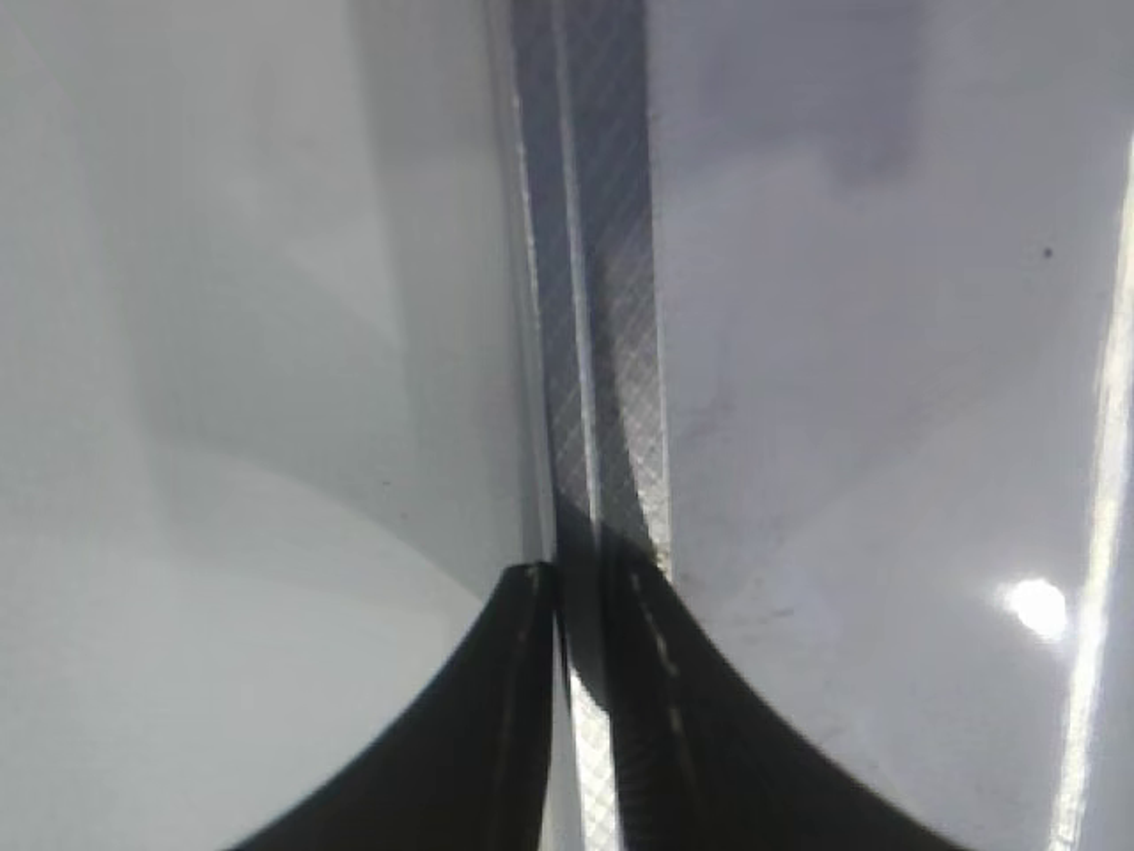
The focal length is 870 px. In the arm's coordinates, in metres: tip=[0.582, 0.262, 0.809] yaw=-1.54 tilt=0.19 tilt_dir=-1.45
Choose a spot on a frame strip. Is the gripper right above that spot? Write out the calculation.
Frame strip: at (592, 268)
Going straight down, the gripper lands at: (583, 643)
Offset right in the picture ≈ 0.003 m
Offset up in the picture ≈ 0.052 m
Picture right, in the arm's axes = (cos(yaw), sin(yaw)) = (cos(-1.54), sin(-1.54)) = (0.031, -1.000)
Picture up, in the arm's axes = (-sin(yaw), cos(yaw)) = (1.000, 0.031)
Move = offset right × picture right + offset up × picture up = 0.003 × (0.031, -1.000) + 0.052 × (1.000, 0.031) = (0.052, -0.001) m
Goal = tip + move = (0.582, 0.262) + (0.052, -0.001) = (0.634, 0.261) m
Length of the move = √(0.052² + (-0.001)²) = 0.052 m
Lined up (within 0.02 m)? 0.052 ≥ 0.02, so no
